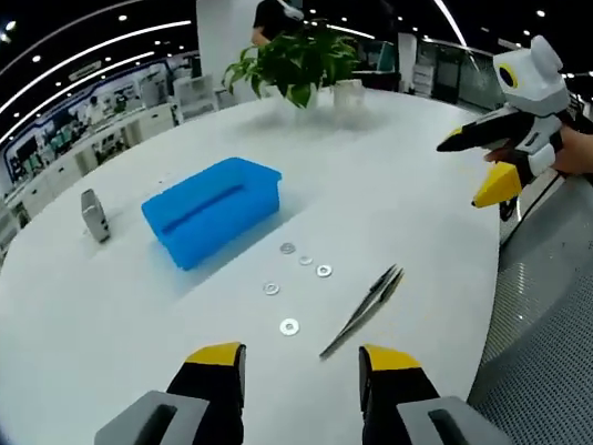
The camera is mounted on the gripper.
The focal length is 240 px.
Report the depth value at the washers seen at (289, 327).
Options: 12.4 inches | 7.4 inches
7.4 inches
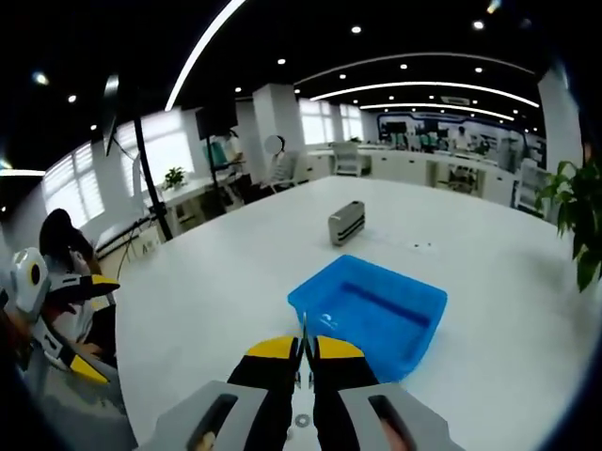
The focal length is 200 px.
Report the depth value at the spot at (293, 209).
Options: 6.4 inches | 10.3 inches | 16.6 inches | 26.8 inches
26.8 inches
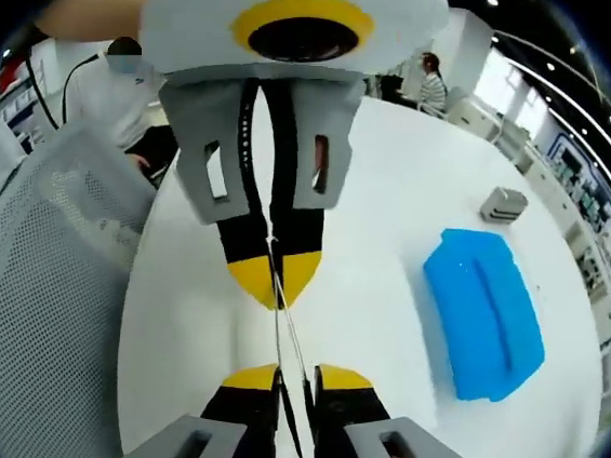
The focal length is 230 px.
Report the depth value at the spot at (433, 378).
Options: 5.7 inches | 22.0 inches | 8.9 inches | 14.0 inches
5.7 inches
